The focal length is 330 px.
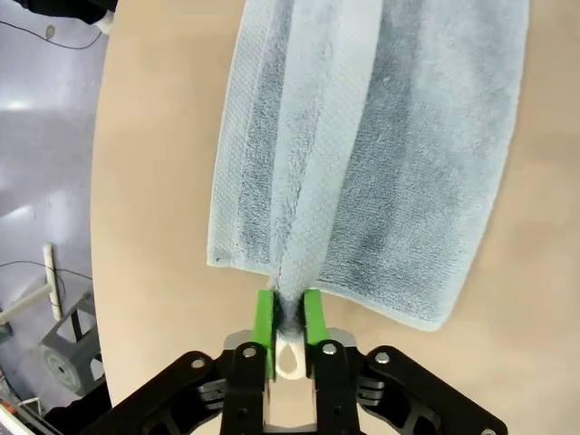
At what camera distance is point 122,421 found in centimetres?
7.0

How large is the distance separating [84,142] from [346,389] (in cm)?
154.1

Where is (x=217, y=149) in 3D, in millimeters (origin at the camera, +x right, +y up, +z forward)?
(-45, 46, 199)

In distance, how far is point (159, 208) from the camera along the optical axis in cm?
21.9

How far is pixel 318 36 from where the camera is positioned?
0.160 meters

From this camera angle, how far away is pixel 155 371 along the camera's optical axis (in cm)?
26.9

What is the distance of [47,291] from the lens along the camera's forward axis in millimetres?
1467

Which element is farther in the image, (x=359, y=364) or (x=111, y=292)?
(x=111, y=292)

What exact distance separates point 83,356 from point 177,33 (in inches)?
56.16

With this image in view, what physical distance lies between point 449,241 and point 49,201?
1806mm

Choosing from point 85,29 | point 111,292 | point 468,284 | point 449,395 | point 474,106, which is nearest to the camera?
point 449,395

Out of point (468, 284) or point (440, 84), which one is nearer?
point (440, 84)

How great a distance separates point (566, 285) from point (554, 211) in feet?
0.202

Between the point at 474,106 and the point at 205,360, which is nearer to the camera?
the point at 205,360

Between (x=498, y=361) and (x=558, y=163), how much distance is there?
0.495 ft

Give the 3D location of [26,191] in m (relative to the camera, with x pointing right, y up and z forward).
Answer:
(-1.462, 0.178, 1.414)

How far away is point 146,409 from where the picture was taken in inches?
2.98

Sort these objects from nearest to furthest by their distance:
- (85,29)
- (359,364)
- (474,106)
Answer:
(359,364), (474,106), (85,29)

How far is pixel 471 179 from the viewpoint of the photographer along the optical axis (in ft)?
0.555

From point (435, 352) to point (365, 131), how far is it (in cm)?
16.0

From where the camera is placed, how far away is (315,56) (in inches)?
6.46

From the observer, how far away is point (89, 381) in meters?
1.160

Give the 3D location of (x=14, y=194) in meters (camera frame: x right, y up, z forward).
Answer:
(-1.622, 0.172, 1.448)
